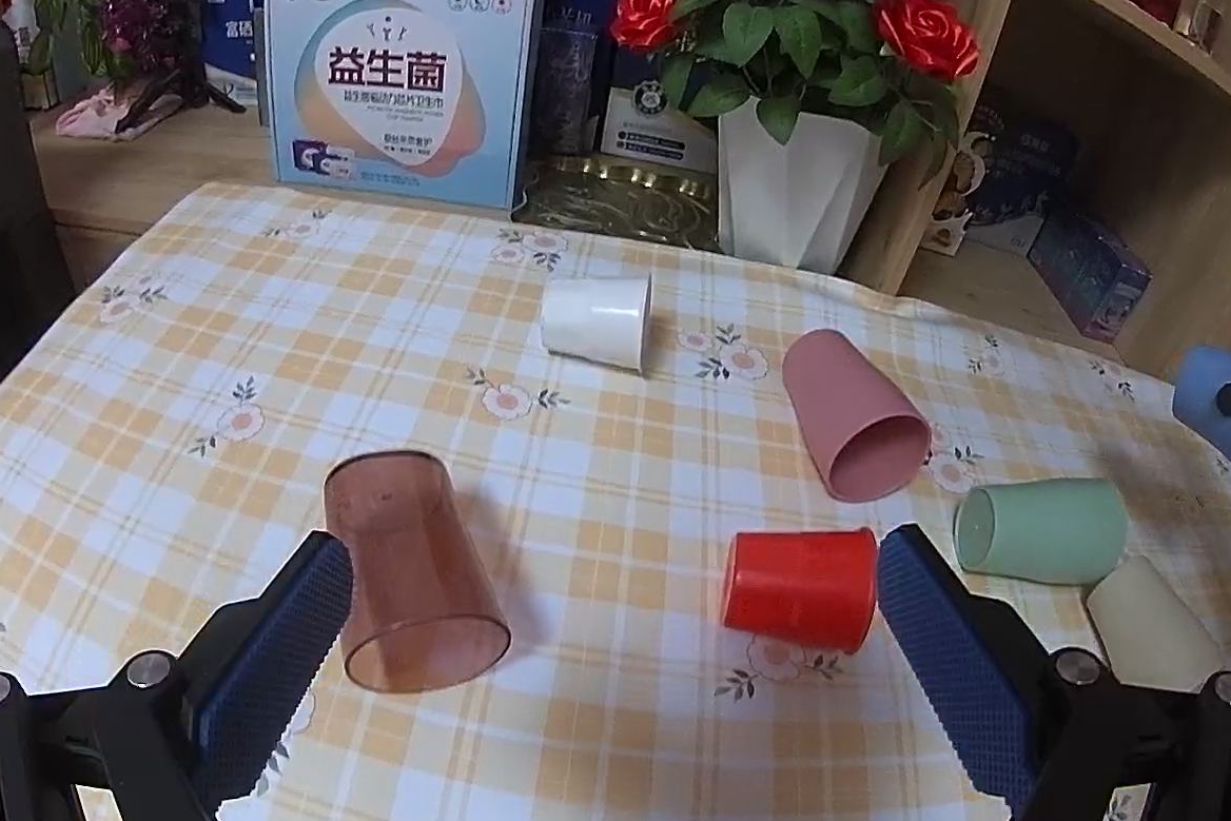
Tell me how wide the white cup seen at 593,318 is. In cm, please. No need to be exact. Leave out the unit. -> 7
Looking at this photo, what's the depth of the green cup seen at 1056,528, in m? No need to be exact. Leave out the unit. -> 0.32
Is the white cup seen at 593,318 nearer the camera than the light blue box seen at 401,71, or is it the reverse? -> white cup
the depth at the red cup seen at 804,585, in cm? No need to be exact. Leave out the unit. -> 27
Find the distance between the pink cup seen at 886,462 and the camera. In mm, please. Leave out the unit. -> 396
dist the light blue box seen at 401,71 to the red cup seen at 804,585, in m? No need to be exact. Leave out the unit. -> 0.55
